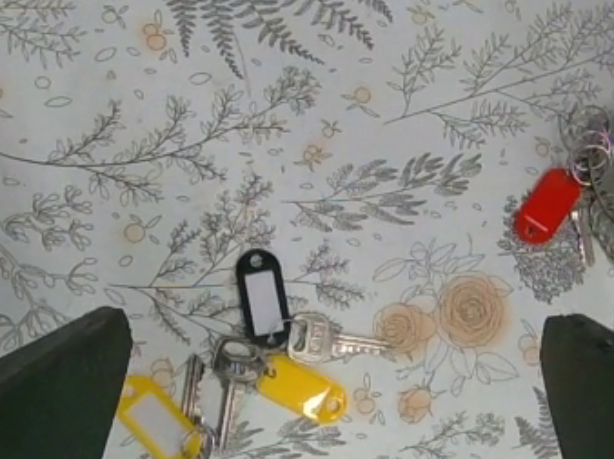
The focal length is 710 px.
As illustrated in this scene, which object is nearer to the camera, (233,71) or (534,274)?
(233,71)

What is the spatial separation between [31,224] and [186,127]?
3.28 inches

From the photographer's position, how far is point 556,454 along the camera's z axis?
0.372 metres

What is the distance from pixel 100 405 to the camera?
136mm

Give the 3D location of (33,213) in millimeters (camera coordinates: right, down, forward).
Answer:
(-124, -7, 328)

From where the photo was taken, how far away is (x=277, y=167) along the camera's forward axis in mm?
354

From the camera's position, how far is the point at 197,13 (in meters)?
0.354

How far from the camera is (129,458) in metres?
0.325

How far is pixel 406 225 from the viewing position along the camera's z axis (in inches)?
14.41

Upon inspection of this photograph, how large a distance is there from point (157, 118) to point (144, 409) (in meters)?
0.137

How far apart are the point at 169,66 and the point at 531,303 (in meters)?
0.225

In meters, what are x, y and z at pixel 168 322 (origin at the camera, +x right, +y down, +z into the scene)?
(-0.065, 0.043, 0.335)

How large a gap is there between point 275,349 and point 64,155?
13.4 cm

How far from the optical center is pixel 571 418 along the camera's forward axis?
0.132 meters

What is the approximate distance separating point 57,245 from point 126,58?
9.4cm

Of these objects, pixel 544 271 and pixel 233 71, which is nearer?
pixel 233 71

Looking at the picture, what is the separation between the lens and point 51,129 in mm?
333

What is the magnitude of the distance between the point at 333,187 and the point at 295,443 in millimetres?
128

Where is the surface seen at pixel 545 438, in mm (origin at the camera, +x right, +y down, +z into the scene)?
(129, 113, 371)

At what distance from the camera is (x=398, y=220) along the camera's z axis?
0.366 metres

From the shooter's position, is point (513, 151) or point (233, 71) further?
point (513, 151)
